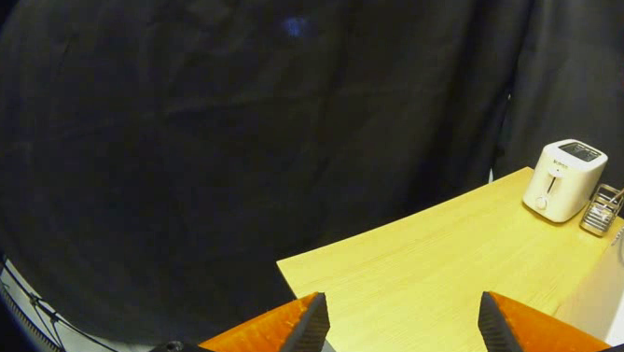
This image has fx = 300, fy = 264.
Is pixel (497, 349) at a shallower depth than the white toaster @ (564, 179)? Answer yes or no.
Yes.
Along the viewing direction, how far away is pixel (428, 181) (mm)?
Around 780 millimeters.
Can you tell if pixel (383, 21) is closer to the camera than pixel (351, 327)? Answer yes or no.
No.
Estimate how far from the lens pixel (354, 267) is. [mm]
Around 421 millimeters.
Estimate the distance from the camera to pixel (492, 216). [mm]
Around 503 millimeters.
